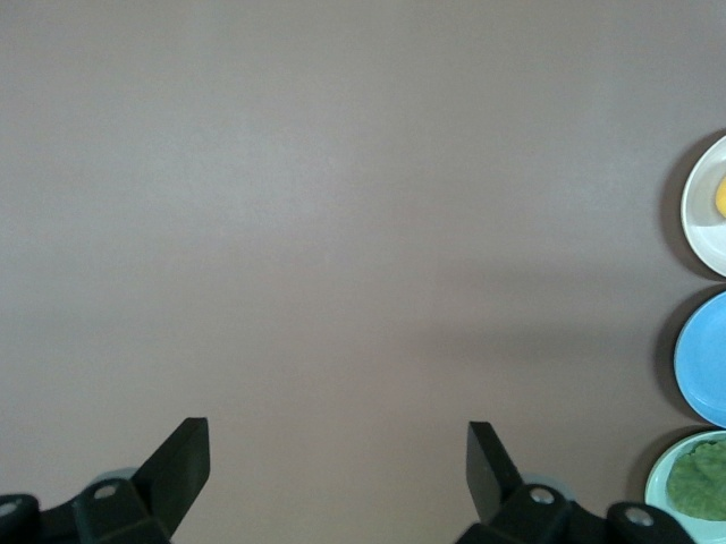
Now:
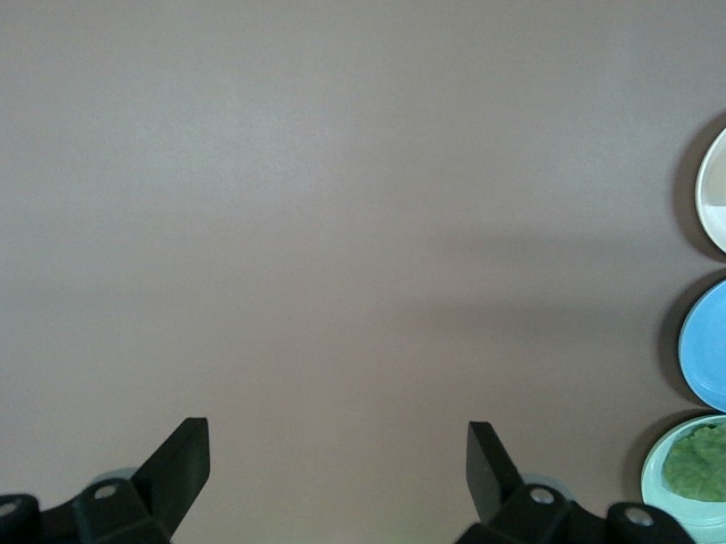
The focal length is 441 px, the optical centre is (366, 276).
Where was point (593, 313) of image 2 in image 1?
[589, 330]
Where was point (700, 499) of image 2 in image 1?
[706, 518]
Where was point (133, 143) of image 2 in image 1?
[150, 172]
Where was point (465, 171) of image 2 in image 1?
[462, 196]
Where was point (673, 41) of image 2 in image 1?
[651, 75]
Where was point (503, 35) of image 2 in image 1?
[493, 71]
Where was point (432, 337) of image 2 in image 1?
[434, 355]
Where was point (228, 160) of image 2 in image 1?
[238, 187]
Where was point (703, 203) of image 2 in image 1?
[689, 223]
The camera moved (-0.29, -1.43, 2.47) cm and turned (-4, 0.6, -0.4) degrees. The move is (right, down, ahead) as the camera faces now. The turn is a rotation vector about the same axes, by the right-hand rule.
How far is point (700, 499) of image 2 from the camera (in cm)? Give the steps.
Match in image 1: (706, 518)
Lens distortion: small
Without the rotation = (706, 518) rotated by (4, -0.6, 0.4) degrees = (686, 480)
Shift in y = 480 - 499 = -19 px
Pixels from centre = 480 - 276 = 204 px
Depth = (focal length × move down - pixels from centre × move ahead) / shift = (441 × (-1.43) - 204 × 2.47) / (-19) = (-630.63 - 503.88) / (-19) = -1134.51 / (-19) = 59.7 cm
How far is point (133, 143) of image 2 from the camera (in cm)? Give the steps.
Match in image 1: (150, 172)
Lens distortion: small
Without the rotation = (150, 172) rotated by (4, -0.6, 0.4) degrees = (141, 137)
Shift in x = 141 - 133 = 8 px, too small to triangulate
Estimated depth ≈ 55.3 cm
